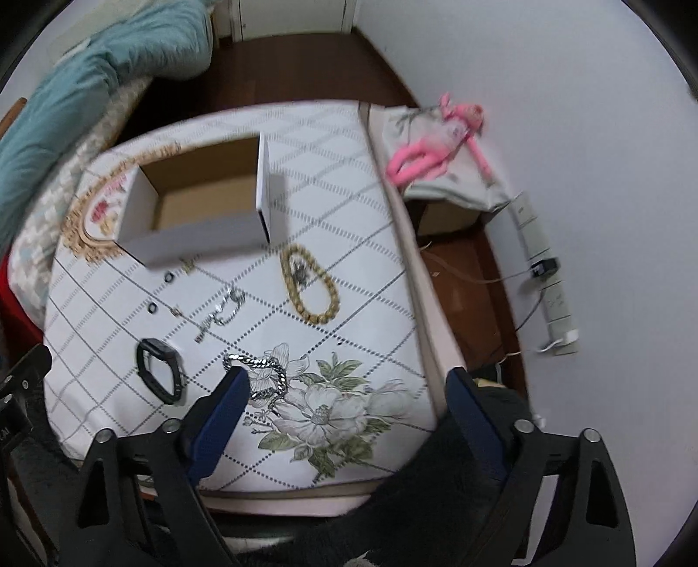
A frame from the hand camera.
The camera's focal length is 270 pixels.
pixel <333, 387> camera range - 26.3 centimetres.
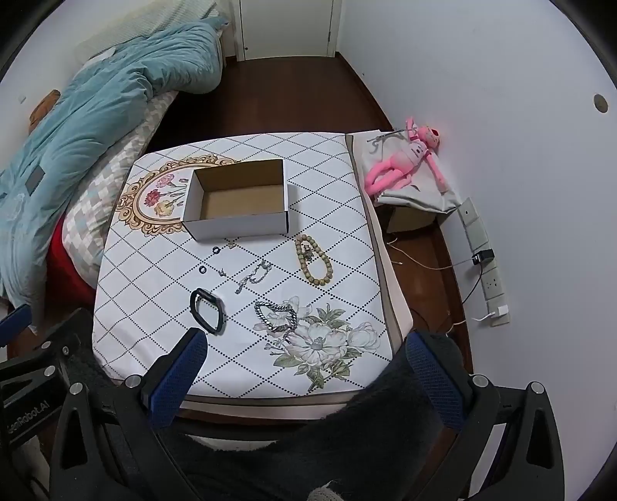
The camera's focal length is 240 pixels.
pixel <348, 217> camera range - 43.8 centimetres.
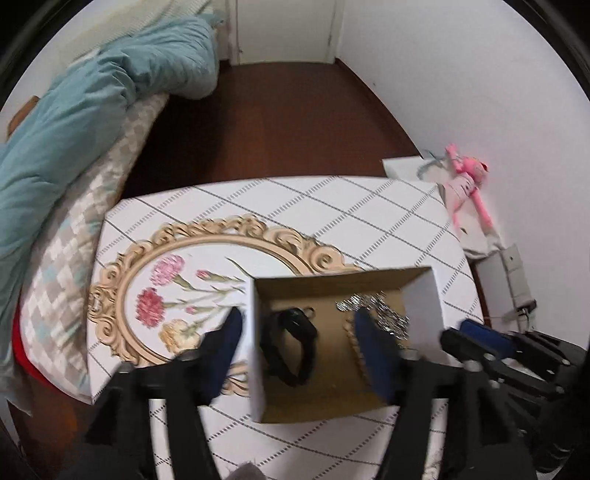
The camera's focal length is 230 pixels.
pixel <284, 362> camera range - 19.2 centimetres.
